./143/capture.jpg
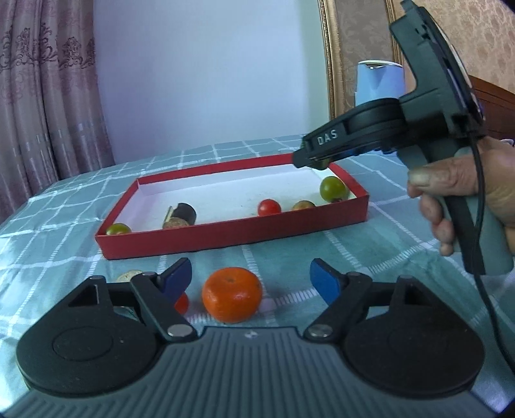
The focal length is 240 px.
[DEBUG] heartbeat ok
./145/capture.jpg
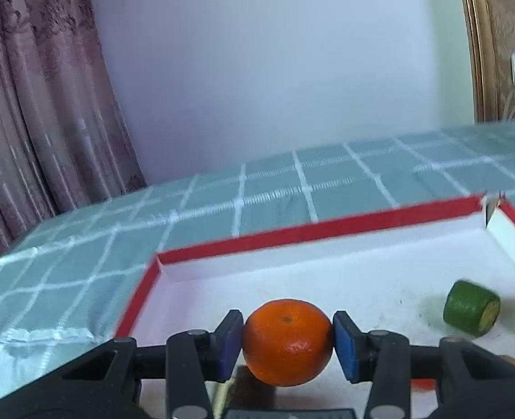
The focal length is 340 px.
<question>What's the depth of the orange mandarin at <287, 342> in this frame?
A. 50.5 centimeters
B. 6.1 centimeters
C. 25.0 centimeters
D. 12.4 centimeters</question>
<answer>D</answer>
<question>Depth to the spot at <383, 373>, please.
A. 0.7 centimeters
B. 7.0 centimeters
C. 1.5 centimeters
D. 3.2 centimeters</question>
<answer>B</answer>
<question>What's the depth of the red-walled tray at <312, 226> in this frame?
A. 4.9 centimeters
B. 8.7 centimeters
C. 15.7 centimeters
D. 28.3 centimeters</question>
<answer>D</answer>
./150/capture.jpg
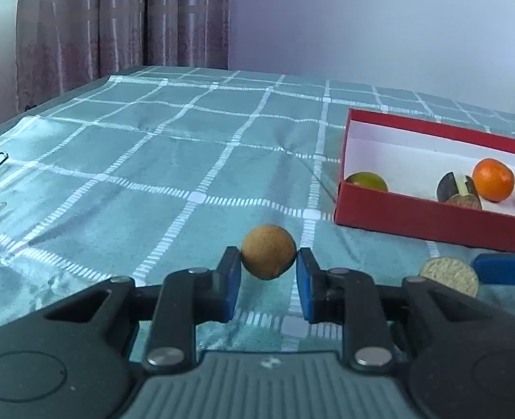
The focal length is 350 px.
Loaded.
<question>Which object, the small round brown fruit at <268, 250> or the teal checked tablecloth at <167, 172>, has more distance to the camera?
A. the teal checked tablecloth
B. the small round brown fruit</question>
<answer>A</answer>
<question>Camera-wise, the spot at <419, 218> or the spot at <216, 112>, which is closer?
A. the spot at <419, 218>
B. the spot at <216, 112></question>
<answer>A</answer>
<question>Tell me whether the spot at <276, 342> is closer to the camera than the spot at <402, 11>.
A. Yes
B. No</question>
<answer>A</answer>
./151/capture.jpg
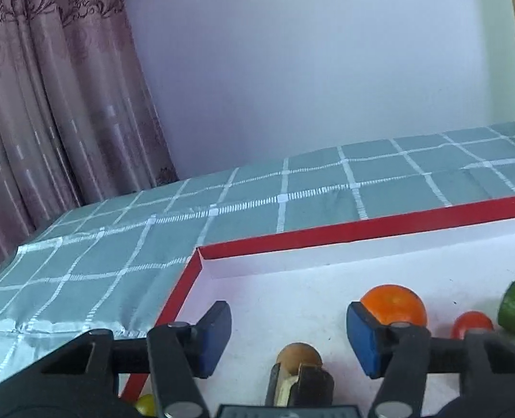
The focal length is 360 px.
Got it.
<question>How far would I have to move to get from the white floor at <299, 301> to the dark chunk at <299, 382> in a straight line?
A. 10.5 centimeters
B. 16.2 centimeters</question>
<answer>A</answer>
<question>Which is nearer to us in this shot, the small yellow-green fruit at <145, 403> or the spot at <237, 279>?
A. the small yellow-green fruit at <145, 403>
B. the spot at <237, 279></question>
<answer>A</answer>
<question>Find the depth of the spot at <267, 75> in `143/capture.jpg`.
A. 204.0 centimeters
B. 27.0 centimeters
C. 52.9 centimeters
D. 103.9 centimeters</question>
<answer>D</answer>
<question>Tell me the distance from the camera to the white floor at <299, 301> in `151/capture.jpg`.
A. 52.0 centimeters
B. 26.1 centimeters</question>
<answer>B</answer>
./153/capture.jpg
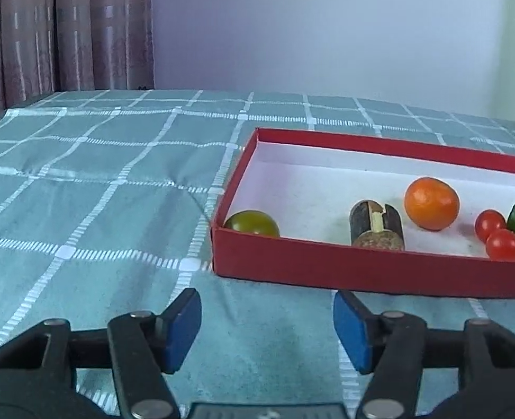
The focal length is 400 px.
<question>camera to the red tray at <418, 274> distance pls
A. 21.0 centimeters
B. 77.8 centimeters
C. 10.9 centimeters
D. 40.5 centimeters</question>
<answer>A</answer>
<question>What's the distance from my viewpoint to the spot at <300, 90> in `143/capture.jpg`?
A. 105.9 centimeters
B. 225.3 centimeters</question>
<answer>A</answer>
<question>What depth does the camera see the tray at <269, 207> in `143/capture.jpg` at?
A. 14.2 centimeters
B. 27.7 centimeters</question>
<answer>B</answer>
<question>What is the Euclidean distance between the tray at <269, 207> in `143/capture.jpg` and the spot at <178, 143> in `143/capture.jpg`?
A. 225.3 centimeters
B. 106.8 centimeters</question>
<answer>B</answer>
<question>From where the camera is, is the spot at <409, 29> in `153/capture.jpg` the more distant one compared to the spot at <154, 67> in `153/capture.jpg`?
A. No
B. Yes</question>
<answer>A</answer>
